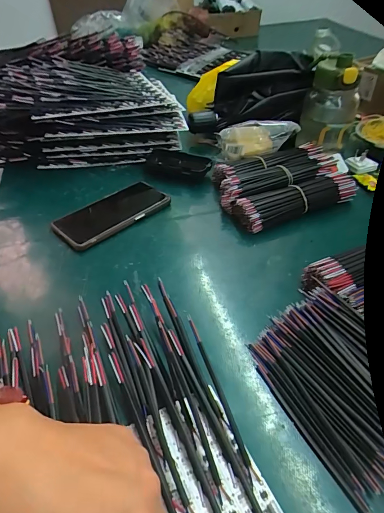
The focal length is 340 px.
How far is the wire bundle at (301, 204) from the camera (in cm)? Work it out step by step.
Edges: (233, 219), (356, 185)
True span ≈ 18.5 cm
Span in the image = √((356 - 233)² + (219 - 185)²) = 128 px
Distance = focal length × true span / span in the image = 340 × 18.5 / 128 = 49.1 cm
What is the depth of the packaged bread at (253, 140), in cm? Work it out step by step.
Edges: (217, 145), (300, 129)
True span ≈ 14.2 cm
Span in the image = √((300 - 217)² + (145 - 129)²) = 85 px
Distance = focal length × true span / span in the image = 340 × 14.2 / 85 = 56.8 cm
